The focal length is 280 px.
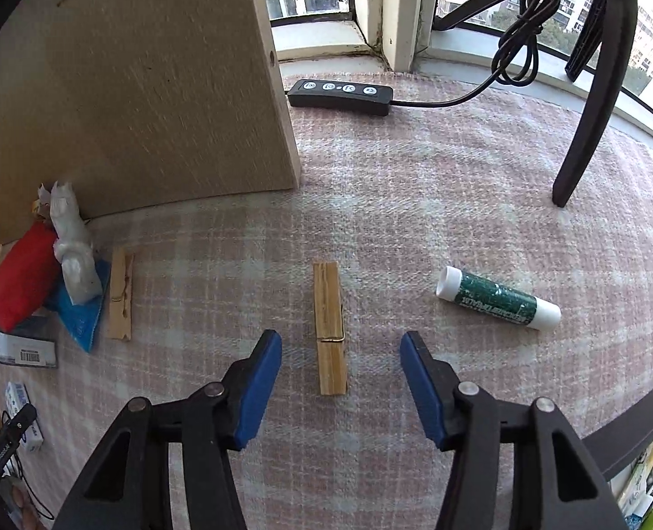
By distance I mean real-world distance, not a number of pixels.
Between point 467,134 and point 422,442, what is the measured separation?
18.1 centimetres

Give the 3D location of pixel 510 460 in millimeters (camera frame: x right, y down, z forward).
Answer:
(97, 106, 96)

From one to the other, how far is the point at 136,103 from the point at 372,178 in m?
0.129

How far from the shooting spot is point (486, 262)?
127 mm

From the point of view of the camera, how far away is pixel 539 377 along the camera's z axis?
0.348 feet

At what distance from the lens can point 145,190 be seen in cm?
14.4

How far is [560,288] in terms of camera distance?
116 millimetres

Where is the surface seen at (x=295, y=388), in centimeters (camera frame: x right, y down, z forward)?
(-1.5, 5.9, 12.2)

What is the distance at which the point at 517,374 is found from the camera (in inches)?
4.29

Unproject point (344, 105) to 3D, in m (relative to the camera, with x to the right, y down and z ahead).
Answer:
(0.011, -0.102, 0.156)

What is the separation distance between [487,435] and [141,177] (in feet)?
0.646

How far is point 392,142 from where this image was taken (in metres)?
0.150

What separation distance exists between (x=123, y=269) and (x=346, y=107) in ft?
0.579

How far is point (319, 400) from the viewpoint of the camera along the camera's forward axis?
0.391ft

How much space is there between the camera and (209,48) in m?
0.072

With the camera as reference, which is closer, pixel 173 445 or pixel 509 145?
pixel 173 445

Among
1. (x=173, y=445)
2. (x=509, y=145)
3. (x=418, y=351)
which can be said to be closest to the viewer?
(x=418, y=351)

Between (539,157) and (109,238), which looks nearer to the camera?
(539,157)

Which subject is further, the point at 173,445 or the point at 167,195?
the point at 167,195

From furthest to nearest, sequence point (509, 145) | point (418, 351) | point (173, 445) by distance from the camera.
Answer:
point (509, 145), point (173, 445), point (418, 351)

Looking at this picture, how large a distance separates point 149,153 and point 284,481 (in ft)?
0.608

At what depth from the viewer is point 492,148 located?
0.143 metres

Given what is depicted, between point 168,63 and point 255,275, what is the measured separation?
4.32 inches
